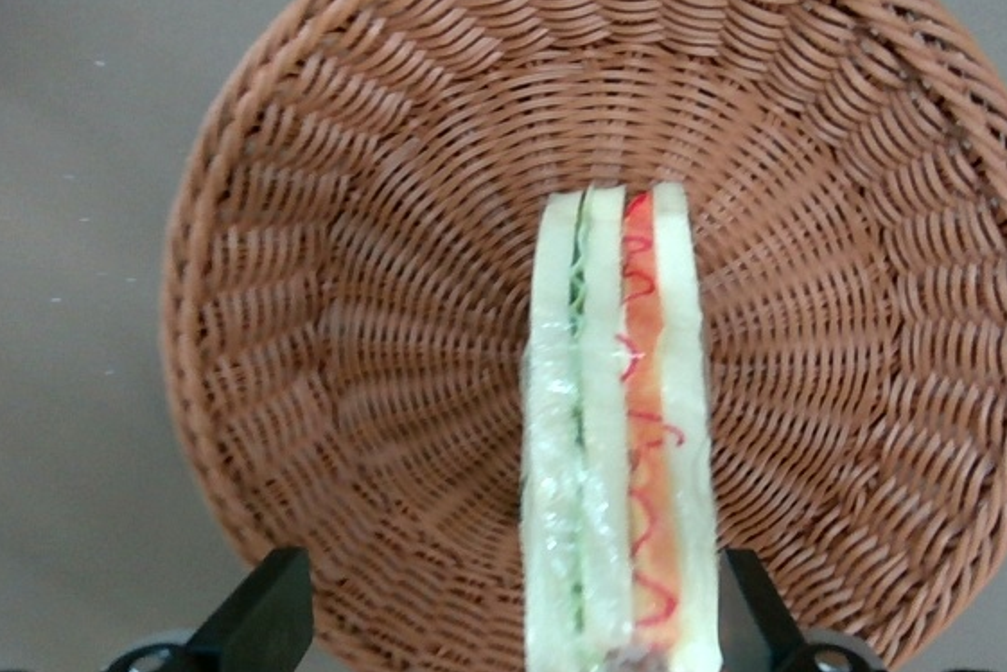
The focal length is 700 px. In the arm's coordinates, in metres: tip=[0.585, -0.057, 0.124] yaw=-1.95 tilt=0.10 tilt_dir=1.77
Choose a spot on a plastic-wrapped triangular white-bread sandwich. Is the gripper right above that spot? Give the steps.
Plastic-wrapped triangular white-bread sandwich: pixel (620, 468)
Going straight down, the gripper lands at: (532, 516)
Error right in the image ≈ 0.023 m
Error up in the image ≈ 0.012 m
Image right, in the arm's axes = (cos(yaw), sin(yaw)) = (cos(-1.95), sin(-1.95)) = (-0.370, -0.929)
Image up, in the arm's axes = (-sin(yaw), cos(yaw)) = (0.929, -0.370)
Move = error right × image right + error up × image up = 0.023 × (-0.370, -0.929) + 0.012 × (0.929, -0.370) = (0.003, -0.026) m
Goal = tip + move = (0.585, -0.057) + (0.003, -0.026) = (0.588, -0.083) m
Length of the move = √(0.003² + (-0.026)²) = 0.026 m
Lined up (within 0.02 m)? 0.026 ≥ 0.02, so no
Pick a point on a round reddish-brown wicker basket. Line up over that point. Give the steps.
Round reddish-brown wicker basket: pixel (318, 220)
Going straight down, the gripper lands at: (532, 516)
Error right in the image ≈ -0.090 m
Error up in the image ≈ 0.074 m
Image right, in the arm's axes = (cos(yaw), sin(yaw)) = (cos(-1.95), sin(-1.95)) = (-0.370, -0.929)
Image up, in the arm's axes = (-sin(yaw), cos(yaw)) = (0.929, -0.370)
Move = error right × image right + error up × image up = -0.090 × (-0.370, -0.929) + 0.074 × (0.929, -0.370) = (0.102, 0.056) m
Goal = tip + move = (0.585, -0.057) + (0.102, 0.056) = (0.687, -0.001) m
Length of the move = √(0.102² + 0.056²) = 0.116 m
Lined up before moving (within 0.02 m)? 0.116 ≥ 0.02, so no
